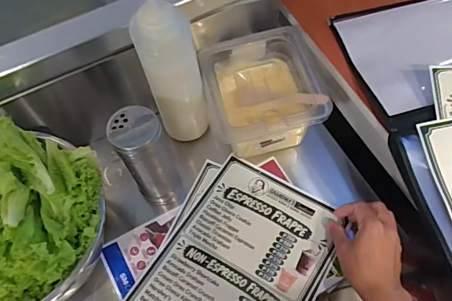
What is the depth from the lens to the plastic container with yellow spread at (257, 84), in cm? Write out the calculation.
Edges: (211, 126), (329, 96)
Real size across the line of sight ≈ 18.4 cm
Size in pixels = √((329 - 211)² + (126 - 96)²) = 122 px
Focal length ≈ 390 px
Depth = focal length · real size / size in pixels = 390 · 18.4 / 122 = 58.8 cm
